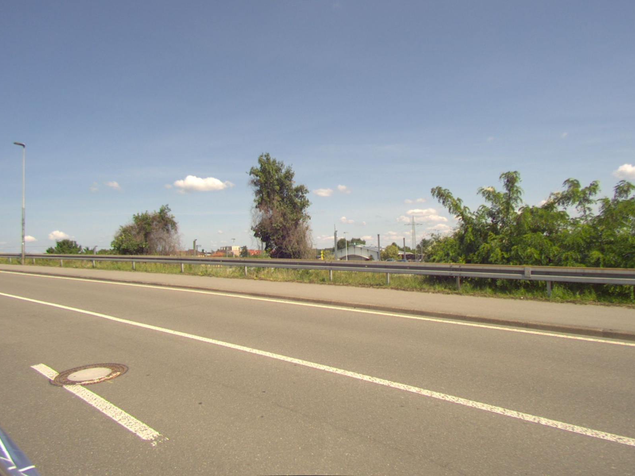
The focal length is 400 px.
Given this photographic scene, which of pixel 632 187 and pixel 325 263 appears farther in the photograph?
pixel 325 263

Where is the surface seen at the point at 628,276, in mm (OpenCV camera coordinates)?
(6145, 733, 7980)

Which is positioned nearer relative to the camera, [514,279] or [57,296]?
[514,279]

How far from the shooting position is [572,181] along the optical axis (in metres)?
11.4

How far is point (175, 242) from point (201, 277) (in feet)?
36.1

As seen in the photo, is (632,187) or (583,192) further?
(583,192)

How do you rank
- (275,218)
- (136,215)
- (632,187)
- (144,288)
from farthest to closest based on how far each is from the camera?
(136,215) > (275,218) > (144,288) > (632,187)

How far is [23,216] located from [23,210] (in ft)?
1.23

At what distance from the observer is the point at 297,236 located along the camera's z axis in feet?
57.2

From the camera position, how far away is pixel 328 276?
43.4ft

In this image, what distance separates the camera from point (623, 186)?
8709 millimetres

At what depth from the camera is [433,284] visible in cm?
1111

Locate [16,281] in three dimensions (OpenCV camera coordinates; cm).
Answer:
(-1277, 179, 1648)

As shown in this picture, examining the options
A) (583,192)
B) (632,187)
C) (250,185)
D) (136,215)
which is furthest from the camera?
(136,215)

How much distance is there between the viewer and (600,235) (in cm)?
897

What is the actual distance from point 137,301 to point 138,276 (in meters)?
7.69

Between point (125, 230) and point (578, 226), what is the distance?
953 inches

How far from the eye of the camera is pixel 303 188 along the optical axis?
17.6m

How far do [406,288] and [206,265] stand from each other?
877 centimetres

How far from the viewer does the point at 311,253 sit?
17.6 meters

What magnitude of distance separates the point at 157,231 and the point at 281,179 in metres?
11.6

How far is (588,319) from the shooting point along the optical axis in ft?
21.7

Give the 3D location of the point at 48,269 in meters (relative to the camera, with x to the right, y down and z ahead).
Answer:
(-15.81, 1.82, 22.89)
